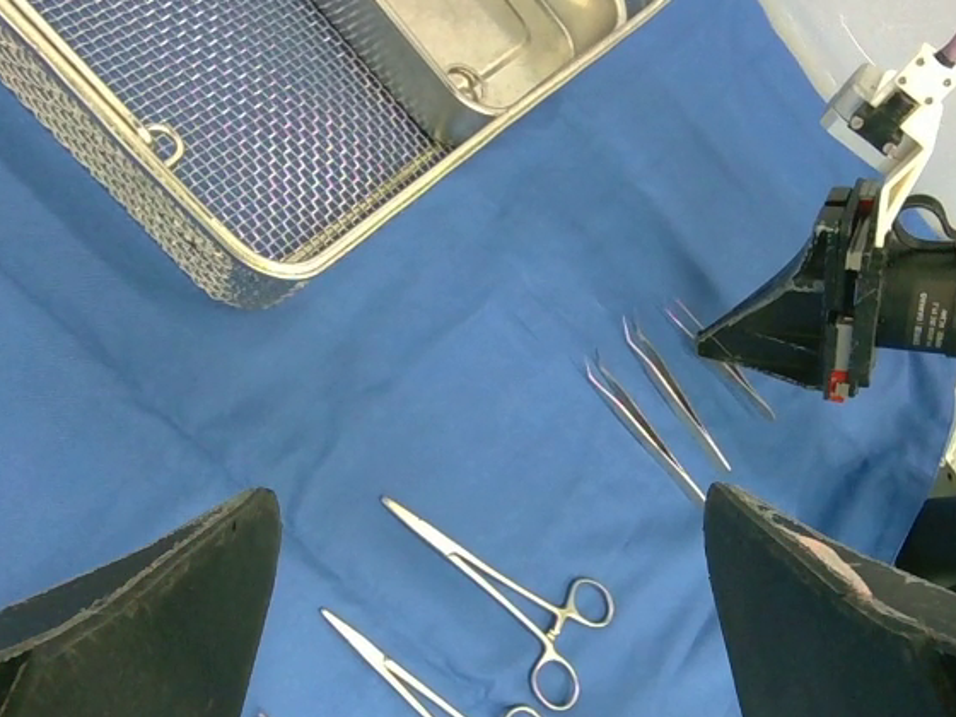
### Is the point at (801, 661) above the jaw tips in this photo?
no

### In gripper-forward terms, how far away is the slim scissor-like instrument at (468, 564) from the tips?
0.092m

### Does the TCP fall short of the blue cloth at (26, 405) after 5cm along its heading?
yes

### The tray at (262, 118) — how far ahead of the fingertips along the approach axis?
0.258m

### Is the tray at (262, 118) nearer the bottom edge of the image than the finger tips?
no

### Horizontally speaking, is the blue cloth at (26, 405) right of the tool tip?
no

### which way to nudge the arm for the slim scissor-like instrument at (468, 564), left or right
left

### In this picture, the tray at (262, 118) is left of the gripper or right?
left

